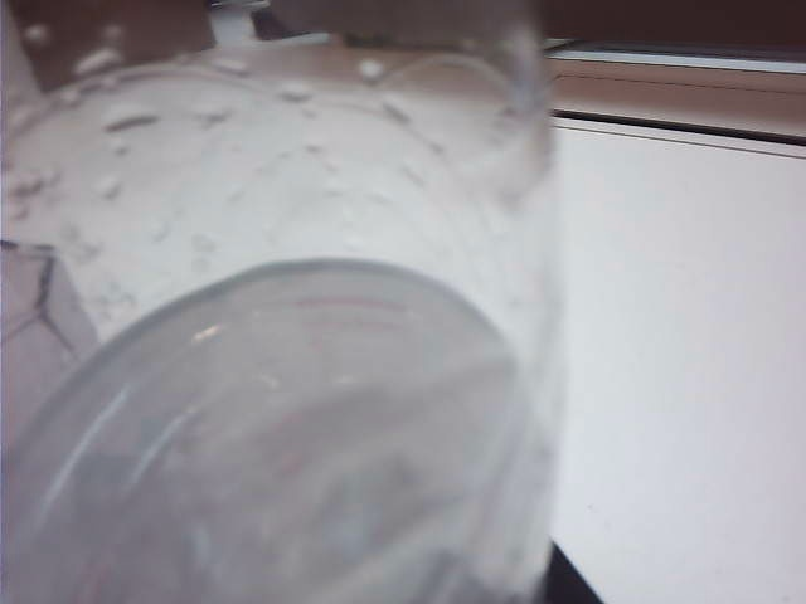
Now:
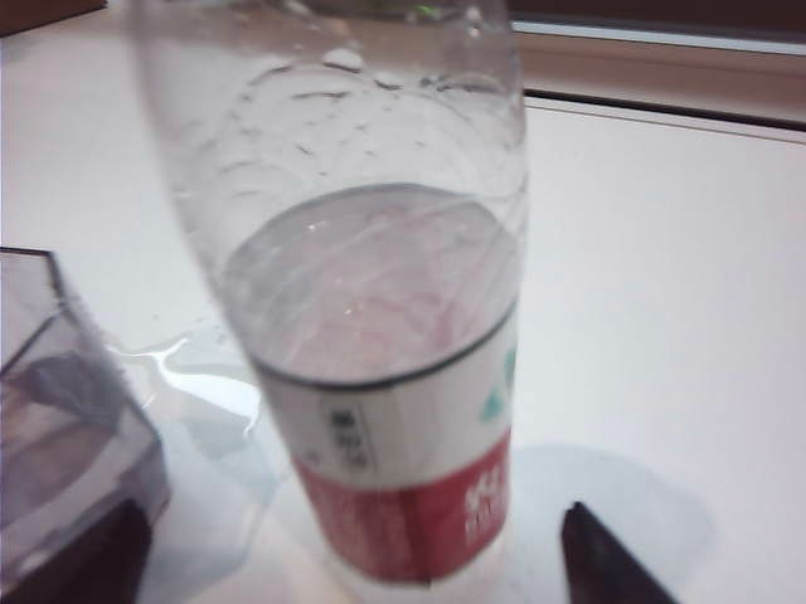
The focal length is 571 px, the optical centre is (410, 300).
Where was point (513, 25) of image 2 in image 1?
[610, 56]
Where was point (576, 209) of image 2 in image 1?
[674, 243]
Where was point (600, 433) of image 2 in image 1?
[697, 514]
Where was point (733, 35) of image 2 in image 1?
out of view
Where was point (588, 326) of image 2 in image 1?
[686, 378]
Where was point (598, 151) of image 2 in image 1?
[704, 181]
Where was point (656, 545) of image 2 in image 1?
out of view
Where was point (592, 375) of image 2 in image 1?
[689, 439]
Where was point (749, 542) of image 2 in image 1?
out of view
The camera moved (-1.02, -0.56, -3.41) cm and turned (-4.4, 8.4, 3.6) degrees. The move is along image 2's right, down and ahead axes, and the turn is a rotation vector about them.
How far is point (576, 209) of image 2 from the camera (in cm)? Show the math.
In image 1: (674, 243)
Lens distortion: small
Without the rotation = (674, 243) rotated by (4.4, -8.4, -3.6) degrees = (575, 189)
Parallax in y = 189 - 209 = -20 px
Pixels from centre = 189 - 300 = -111 px
Depth = (focal length * move down - pixels from centre * move ahead) / parallax = (571 * (-0.56) - (-111) * (-3.41)) / (-20) = (-319.76 - 378.51) / (-20) = -698.27 / (-20) = 34.9 cm
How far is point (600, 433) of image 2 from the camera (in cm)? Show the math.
In image 1: (697, 514)
Lens distortion: small
Without the rotation = (697, 514) rotated by (4.4, -8.4, -3.6) degrees = (604, 440)
Parallax in y = 440 - 433 = 7 px, too small to triangulate
Estimated depth ~ 23.2 cm
